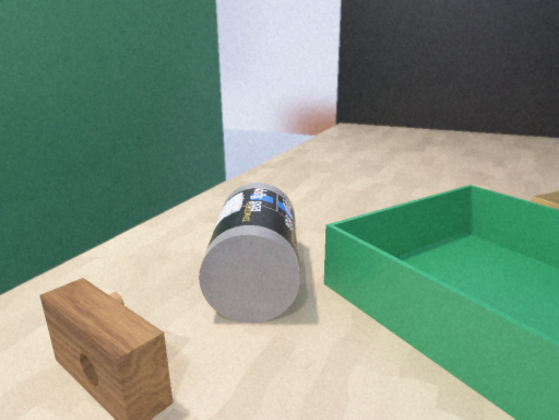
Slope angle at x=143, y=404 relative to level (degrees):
90
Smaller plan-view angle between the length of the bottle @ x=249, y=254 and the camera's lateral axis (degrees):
90
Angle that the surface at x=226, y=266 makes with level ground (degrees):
90
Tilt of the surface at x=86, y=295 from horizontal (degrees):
0
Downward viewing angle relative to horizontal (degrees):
21
